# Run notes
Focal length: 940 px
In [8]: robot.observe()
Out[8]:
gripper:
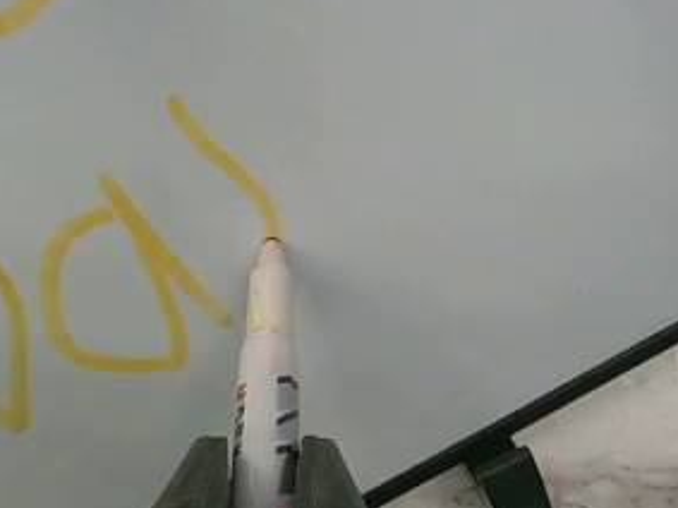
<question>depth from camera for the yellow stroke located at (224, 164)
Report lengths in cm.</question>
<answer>17.2 centimetres</answer>
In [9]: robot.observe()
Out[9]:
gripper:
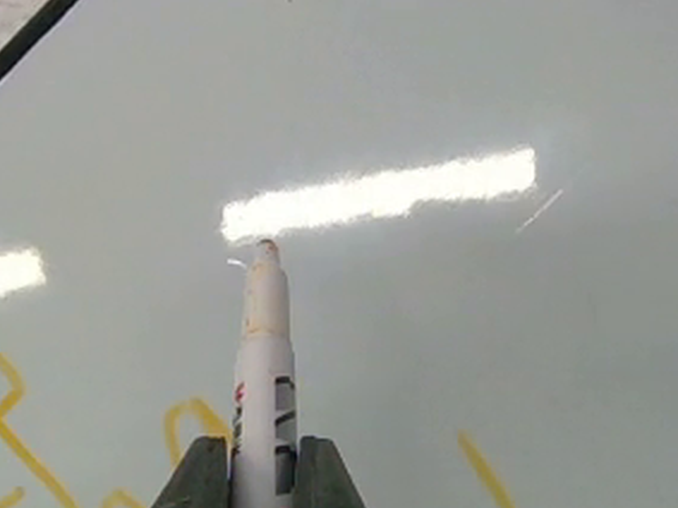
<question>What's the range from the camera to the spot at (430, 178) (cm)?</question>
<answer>26.1 centimetres</answer>
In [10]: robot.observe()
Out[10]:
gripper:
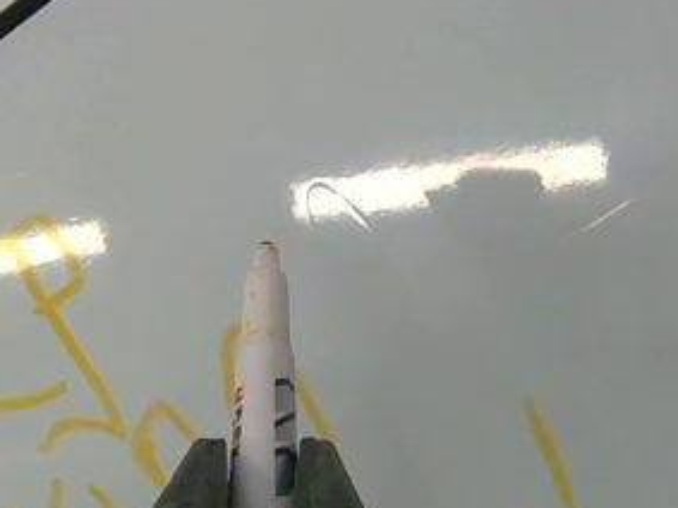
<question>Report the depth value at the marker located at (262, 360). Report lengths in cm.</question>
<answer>15.4 centimetres</answer>
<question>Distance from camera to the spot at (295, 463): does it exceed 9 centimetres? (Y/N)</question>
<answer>Y</answer>
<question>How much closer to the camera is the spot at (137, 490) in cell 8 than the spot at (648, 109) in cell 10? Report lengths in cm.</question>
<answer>3.3 centimetres</answer>
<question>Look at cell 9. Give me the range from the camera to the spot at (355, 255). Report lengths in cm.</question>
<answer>26.4 centimetres</answer>
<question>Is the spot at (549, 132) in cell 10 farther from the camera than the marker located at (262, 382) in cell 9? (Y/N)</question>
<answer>Y</answer>
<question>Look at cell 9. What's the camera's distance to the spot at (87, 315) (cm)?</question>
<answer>27.3 centimetres</answer>
